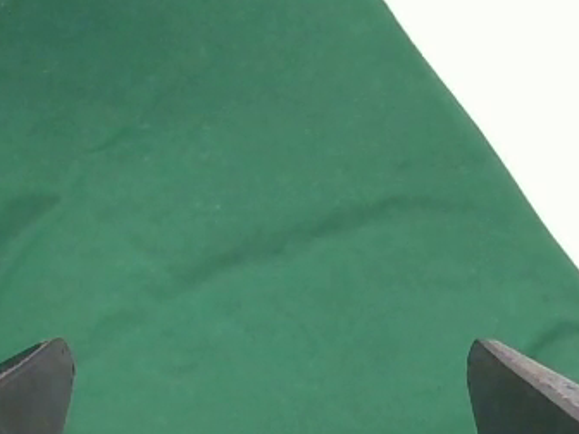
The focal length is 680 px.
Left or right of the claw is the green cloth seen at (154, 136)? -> left
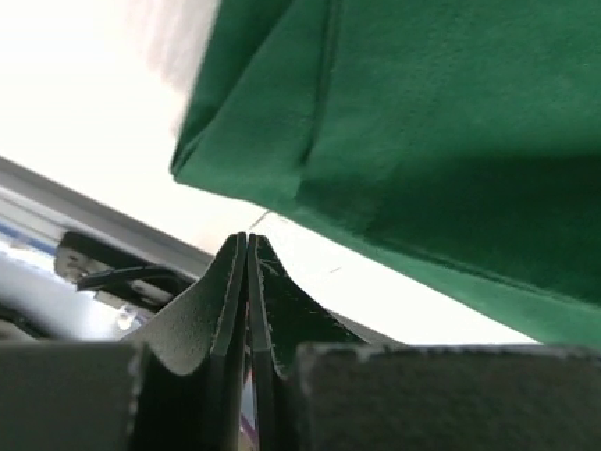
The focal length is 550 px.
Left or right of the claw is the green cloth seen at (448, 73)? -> right
